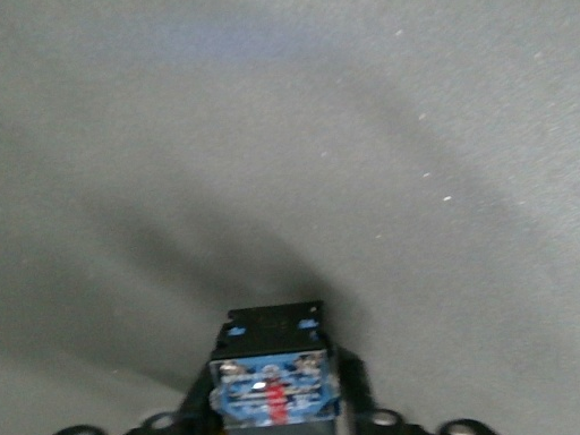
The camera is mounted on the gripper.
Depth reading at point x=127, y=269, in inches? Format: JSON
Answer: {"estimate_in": 5.7}
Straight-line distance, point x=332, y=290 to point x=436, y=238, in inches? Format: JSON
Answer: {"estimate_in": 1.5}
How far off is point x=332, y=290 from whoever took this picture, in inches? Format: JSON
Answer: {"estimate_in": 5.7}
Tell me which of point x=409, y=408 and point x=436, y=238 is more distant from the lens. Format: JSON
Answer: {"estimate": "point x=409, y=408"}
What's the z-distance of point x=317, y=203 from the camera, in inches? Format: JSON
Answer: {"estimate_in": 5.3}
